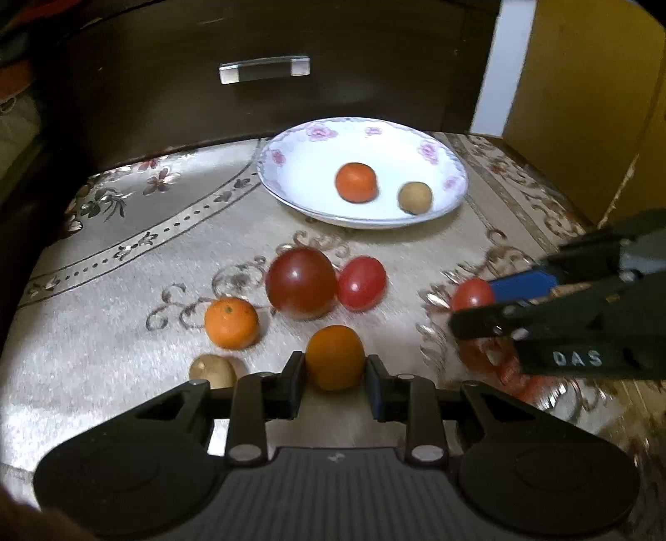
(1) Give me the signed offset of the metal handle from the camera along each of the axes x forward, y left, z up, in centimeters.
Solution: (24.5, 5.9, 21.9)
